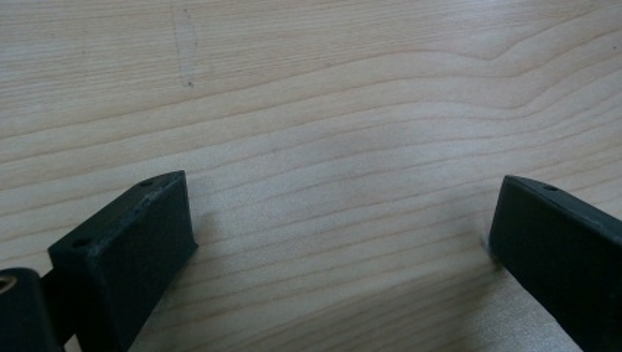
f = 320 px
How far off is point 47,41 from point 286,30, in cm? Round it. Tell me briefly.
Answer:
Straight line: 10 centimeters.
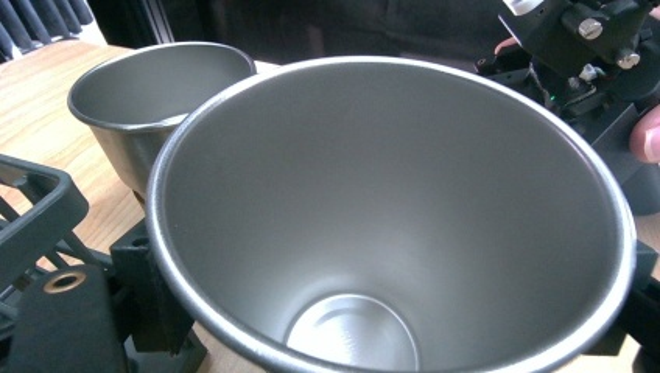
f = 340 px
How far off is point 221,38 from point 374,20, in cm? Round it. Tell me briefly.
Answer:
Straight line: 63 centimeters.
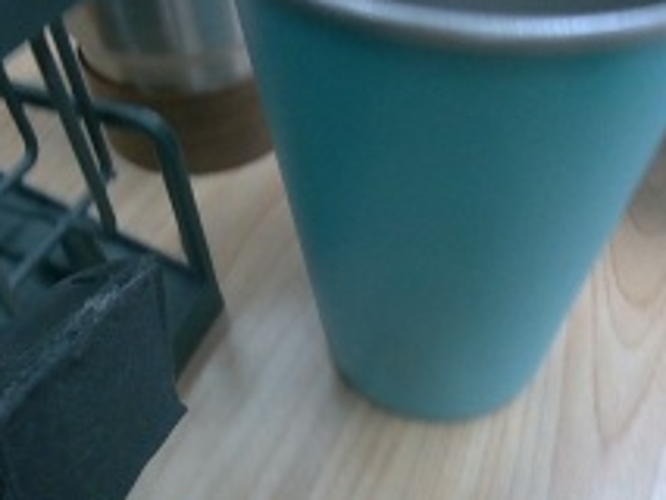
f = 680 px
How far off is point 626,145 from point 623,260, in cm? Round it. Tell me briefly.
Answer:
Straight line: 11 centimeters.
